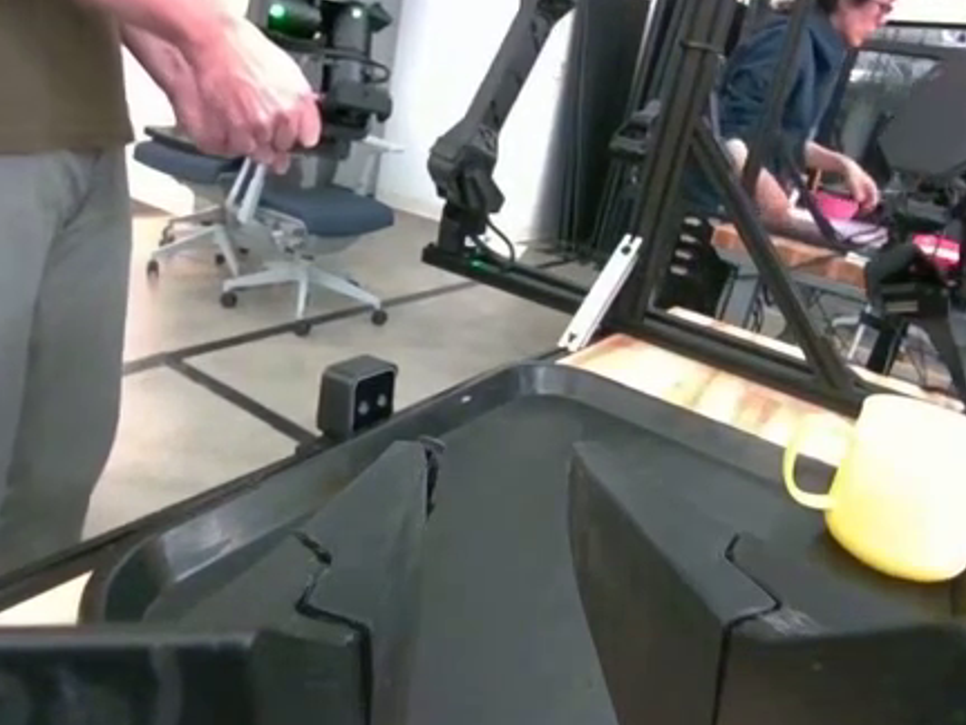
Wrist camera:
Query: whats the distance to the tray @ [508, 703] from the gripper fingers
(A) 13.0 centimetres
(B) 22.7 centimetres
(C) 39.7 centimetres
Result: B
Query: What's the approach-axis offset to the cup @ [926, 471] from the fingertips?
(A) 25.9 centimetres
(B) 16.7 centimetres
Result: A
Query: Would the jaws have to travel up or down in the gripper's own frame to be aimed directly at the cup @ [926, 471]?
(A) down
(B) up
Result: A
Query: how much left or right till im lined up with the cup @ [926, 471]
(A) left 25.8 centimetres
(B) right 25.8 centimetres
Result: B
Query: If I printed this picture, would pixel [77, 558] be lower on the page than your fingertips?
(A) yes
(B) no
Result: A
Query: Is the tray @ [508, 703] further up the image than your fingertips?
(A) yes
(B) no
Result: B
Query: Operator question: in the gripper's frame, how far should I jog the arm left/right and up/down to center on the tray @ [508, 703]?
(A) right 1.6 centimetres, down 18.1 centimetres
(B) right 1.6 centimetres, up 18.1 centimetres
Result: A
